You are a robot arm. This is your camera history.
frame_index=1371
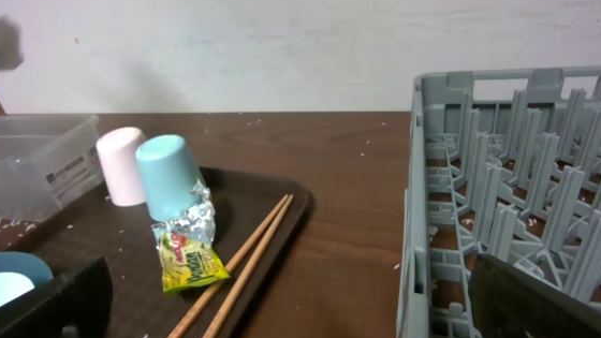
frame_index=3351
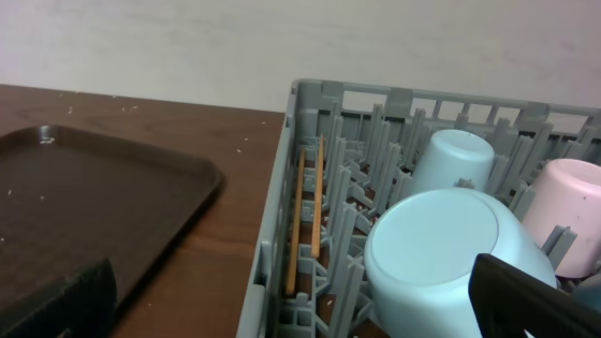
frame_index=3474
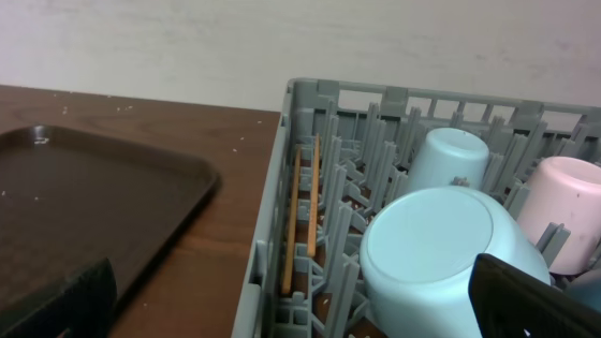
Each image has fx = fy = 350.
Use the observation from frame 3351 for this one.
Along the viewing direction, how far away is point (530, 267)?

around 19.7 cm

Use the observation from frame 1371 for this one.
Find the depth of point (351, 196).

around 40.8 cm

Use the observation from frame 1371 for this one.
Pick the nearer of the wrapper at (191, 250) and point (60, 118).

the wrapper at (191, 250)

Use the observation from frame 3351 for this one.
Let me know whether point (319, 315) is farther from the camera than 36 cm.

no

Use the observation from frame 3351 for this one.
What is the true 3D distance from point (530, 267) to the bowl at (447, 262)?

around 4.3 cm

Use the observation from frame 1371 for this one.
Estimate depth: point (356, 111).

around 62.1 cm

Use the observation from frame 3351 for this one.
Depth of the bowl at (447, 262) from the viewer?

around 20.9 cm

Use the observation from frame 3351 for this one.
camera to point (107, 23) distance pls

around 55.7 cm

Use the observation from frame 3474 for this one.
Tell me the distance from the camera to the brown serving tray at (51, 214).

around 34.5 cm

